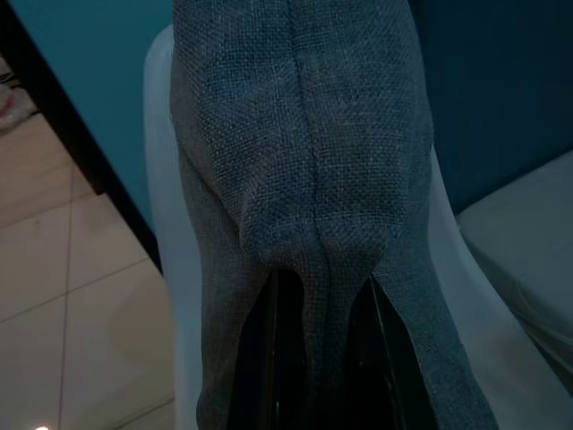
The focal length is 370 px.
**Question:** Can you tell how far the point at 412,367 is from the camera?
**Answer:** 6.8 cm

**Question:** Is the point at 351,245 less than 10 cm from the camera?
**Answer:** yep

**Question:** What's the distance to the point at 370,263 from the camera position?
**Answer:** 7.2 cm

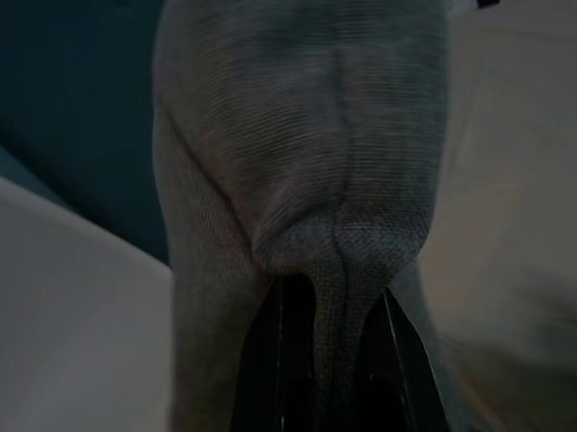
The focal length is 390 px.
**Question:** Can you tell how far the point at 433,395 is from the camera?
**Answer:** 6.6 cm

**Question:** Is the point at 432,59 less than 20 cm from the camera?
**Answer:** yep

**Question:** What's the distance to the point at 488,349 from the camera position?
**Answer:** 43.5 cm

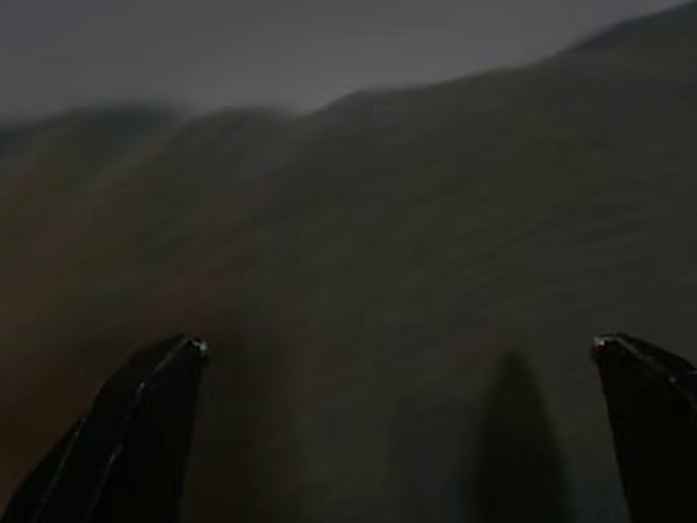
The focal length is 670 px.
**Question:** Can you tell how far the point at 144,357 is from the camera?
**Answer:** 9.8 cm

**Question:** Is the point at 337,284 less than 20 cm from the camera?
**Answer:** yep

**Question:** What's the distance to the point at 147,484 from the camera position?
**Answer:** 8.5 cm

